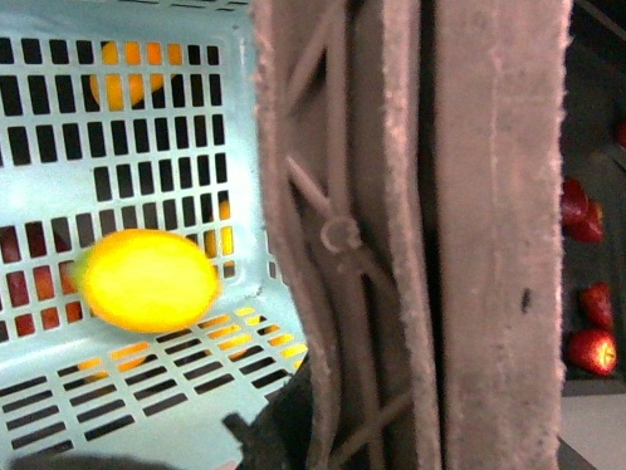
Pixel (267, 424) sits 8.2 cm from the camera.
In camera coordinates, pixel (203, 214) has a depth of 35.7 cm.
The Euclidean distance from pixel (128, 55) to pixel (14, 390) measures 20.3 cm.
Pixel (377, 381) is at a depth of 7.7 cm.
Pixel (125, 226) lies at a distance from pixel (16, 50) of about 11.5 cm.
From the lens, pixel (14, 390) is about 28.6 cm away.
